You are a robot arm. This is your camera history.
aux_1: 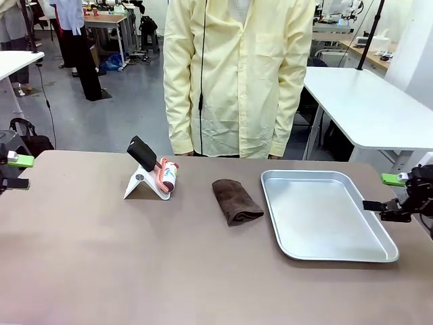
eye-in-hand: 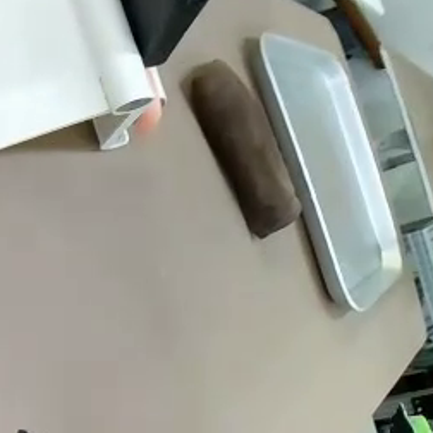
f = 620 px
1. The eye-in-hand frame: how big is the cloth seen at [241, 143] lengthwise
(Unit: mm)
Around 183 mm, longest side.
